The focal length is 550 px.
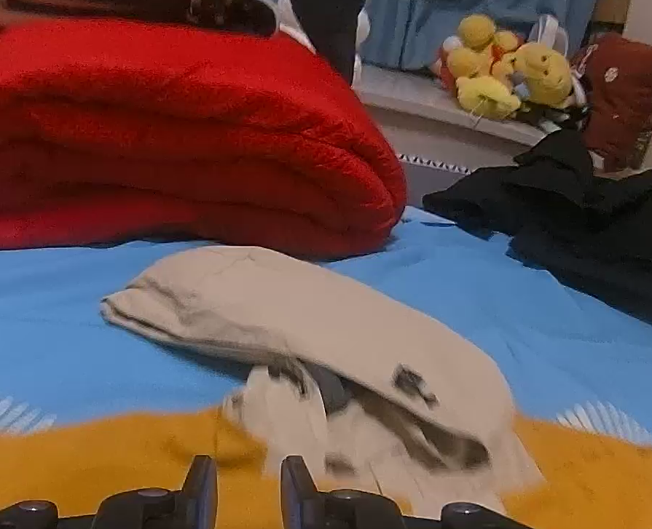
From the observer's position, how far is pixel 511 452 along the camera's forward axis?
0.39m

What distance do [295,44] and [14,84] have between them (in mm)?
374

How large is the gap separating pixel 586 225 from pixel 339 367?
0.67m

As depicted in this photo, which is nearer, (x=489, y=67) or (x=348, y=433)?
(x=348, y=433)

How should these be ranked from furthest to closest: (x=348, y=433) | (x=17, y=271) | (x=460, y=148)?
(x=460, y=148) > (x=17, y=271) > (x=348, y=433)

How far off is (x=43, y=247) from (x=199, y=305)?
0.23 metres

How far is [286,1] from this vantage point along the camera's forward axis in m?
0.73

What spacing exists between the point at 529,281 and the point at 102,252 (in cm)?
59.2

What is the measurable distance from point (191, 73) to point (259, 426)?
13.87 inches

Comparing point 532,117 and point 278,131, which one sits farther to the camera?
point 532,117

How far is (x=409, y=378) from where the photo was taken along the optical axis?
1.314 ft

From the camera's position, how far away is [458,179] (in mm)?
1135

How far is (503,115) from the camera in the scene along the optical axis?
3.923ft

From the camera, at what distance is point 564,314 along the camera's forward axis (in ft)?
2.33

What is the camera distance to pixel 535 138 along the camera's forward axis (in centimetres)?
120.0

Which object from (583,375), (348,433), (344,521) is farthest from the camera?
(583,375)

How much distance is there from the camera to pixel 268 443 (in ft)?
1.09

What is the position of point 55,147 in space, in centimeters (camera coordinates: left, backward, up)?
(27.7, -50.5, 13.1)

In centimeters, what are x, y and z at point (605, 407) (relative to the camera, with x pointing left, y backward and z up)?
(-31.9, -53.4, -14.7)

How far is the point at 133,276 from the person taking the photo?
0.54 meters

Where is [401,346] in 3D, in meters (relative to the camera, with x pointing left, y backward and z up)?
(-0.062, -0.435, -0.066)

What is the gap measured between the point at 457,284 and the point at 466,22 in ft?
3.00

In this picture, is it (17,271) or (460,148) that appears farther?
(460,148)
